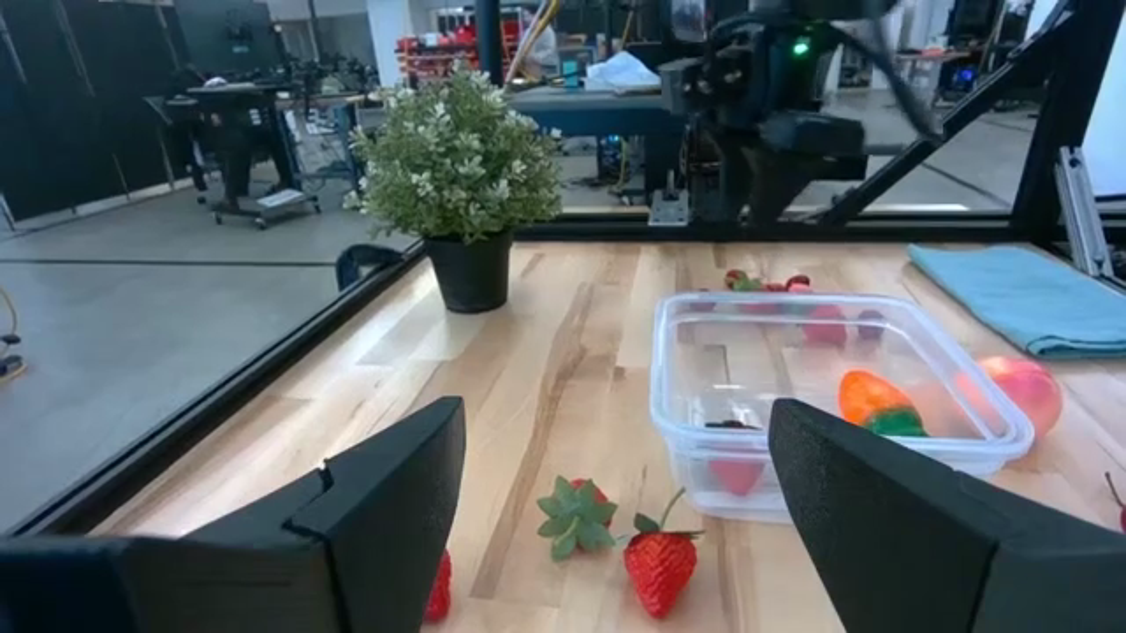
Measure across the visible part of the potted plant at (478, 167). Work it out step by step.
Actual size ≈ 13.7 cm
Endpoints: (414, 232), (528, 118)
Size in the image = √((528 − 414)² + (232 − 118)²) = 161 px
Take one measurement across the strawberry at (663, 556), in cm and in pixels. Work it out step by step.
Actual size ≈ 3.3 cm
Endpoints: (627, 570), (694, 545)
Size in the image = √((694 − 627)² + (570 − 545)²) = 72 px
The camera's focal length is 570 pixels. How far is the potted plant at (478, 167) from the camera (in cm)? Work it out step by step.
Depth = focal length × actual size ÷ size in the image = 570 × 13.7 ÷ 161 = 48.5 cm
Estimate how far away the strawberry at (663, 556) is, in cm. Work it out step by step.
Depth = focal length × actual size ÷ size in the image = 570 × 3.3 ÷ 72 = 26.1 cm
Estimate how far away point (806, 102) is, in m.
0.34
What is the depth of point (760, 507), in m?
0.29
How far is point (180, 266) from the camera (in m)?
2.91
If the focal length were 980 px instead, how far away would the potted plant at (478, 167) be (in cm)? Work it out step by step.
Depth = focal length × actual size ÷ size in the image = 980 × 13.7 ÷ 161 = 83.4 cm
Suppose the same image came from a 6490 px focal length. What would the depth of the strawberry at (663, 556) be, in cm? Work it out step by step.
Depth = focal length × actual size ÷ size in the image = 6490 × 3.3 ÷ 72 = 297.5 cm
